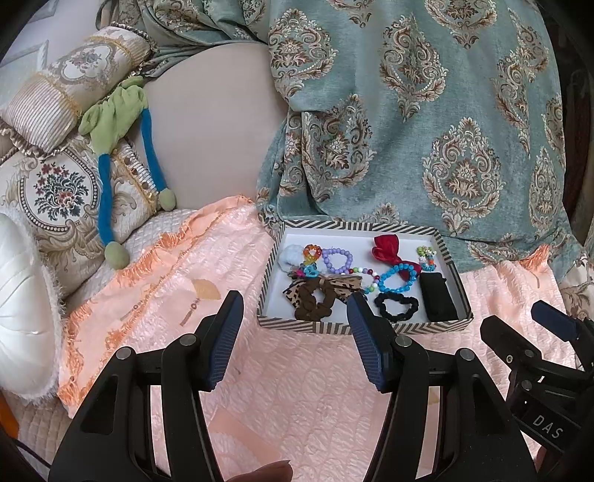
depth from camera for the spot at pixel (x=415, y=227)
I need it in m. Answer in a sentence.
I'd estimate 0.43 meters.
Tell me how far it is between the spot at pixel (x=287, y=301) and the spot at pixel (x=323, y=284). I need it in m. Tell me briefly.
About 0.06 meters apart.
Which one is closer to the lens, the spot at pixel (x=323, y=284) or the spot at pixel (x=194, y=133), in this image? Tell me briefly.
The spot at pixel (x=323, y=284), by the look of it.
The spot at pixel (x=133, y=206) — depth? I need it in m. Tell me briefly.
Roughly 0.56 meters.
What's the distance to the spot at pixel (x=287, y=301) from the camera position? I need it in m. Answer in a sentence.
It's 0.36 meters away.
Checking: how far is the spot at pixel (x=327, y=216) from my camera right now? I need it in m. Answer in a sentence.
I'd estimate 0.50 meters.
